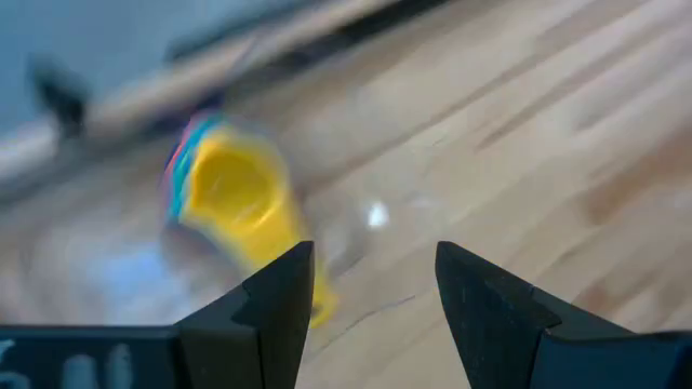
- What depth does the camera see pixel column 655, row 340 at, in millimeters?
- About 40 mm
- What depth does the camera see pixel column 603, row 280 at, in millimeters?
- About 349 mm
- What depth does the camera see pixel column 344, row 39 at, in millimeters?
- About 288 mm
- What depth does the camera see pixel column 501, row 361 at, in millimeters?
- About 71 mm
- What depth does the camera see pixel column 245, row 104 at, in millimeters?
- About 268 mm
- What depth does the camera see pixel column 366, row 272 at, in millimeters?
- About 290 mm
